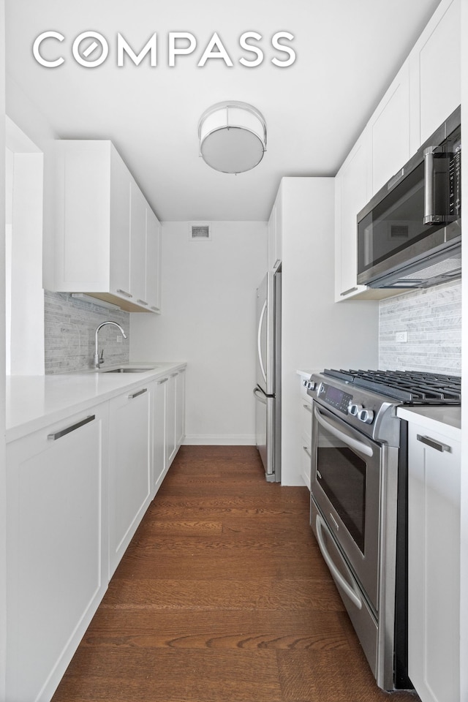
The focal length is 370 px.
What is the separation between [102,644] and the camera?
4.30 ft

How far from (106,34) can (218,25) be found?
1.64 feet

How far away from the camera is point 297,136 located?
2408 mm

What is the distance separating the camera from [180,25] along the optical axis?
1.59 metres

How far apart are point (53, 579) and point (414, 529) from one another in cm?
102

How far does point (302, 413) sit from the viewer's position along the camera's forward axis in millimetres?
2750

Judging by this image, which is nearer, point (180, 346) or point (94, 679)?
point (94, 679)

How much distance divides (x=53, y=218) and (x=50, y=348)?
818 mm

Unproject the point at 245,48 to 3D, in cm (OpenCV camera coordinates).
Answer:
(5, -125, 154)

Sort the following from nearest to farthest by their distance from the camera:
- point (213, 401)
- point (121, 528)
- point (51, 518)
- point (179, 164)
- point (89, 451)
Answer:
1. point (51, 518)
2. point (89, 451)
3. point (121, 528)
4. point (179, 164)
5. point (213, 401)

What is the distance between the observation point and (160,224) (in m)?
3.97

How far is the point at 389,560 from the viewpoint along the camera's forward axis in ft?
3.65

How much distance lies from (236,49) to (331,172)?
4.59ft

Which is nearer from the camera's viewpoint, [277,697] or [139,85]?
[277,697]

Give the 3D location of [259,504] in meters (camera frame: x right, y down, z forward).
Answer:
(0.17, 1.03, 2.49)

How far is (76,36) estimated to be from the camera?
1.65 m

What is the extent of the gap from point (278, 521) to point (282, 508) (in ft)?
0.63

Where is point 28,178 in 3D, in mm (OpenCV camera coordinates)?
(-1210, -1020, 2199)

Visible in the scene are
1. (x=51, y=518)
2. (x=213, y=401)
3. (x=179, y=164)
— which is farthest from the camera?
(x=213, y=401)

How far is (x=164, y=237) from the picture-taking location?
4043mm

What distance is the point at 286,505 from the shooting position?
2480mm

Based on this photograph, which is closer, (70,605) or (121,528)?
(70,605)

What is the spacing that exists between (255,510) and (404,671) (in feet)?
4.36
